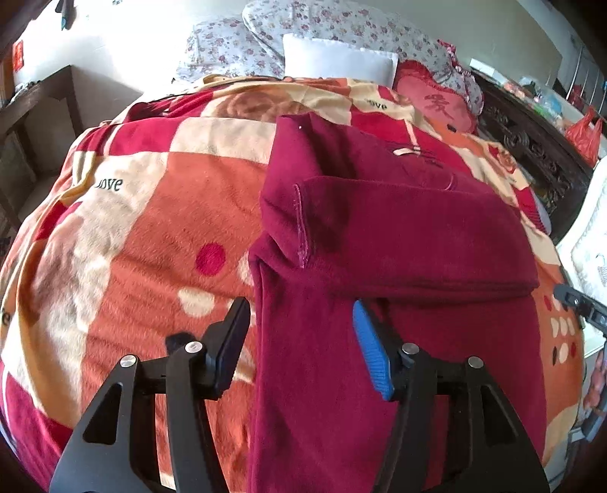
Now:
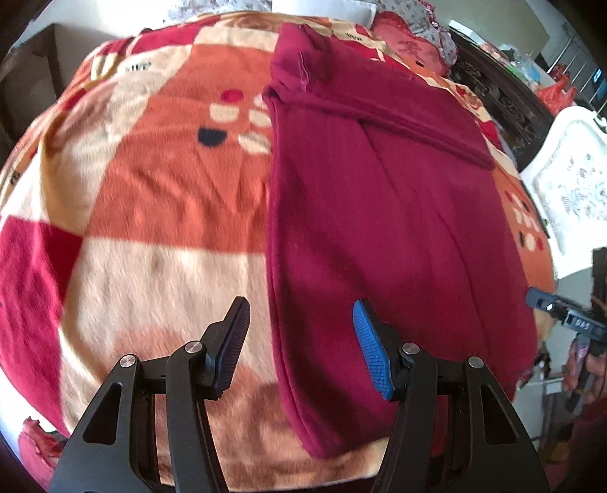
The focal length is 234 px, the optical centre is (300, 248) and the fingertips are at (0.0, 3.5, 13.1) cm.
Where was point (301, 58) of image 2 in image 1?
[299, 200]
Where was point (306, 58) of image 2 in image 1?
[306, 200]
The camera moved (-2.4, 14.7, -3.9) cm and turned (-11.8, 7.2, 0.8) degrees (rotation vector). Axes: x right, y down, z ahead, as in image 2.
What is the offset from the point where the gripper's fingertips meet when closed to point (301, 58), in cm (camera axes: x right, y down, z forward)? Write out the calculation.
Match in image 1: (299, 200)
Lens distortion: too large to triangulate
Depth ≈ 20.7 cm
Right of the camera ≈ 0.1 cm
Down from the camera ≈ -22.2 cm
From the fingertips = (right, down, depth) − fingertips = (0.1, -22.2, 20.7) − (0.0, 3.5, 13.1) = (0.1, -25.7, 7.6) cm
Between the fingers? no
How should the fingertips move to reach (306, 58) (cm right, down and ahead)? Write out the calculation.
Match in image 1: (306, 200)
Lens distortion: too large to triangulate
Depth ≈ 20.8 cm
Right of the camera ≈ 0.7 cm
Down from the camera ≈ -22.1 cm
From the fingertips = (right, down, depth) − fingertips = (0.7, -22.1, 20.8) − (0.0, 3.5, 13.1) = (0.7, -25.6, 7.7) cm
Between the fingers? no
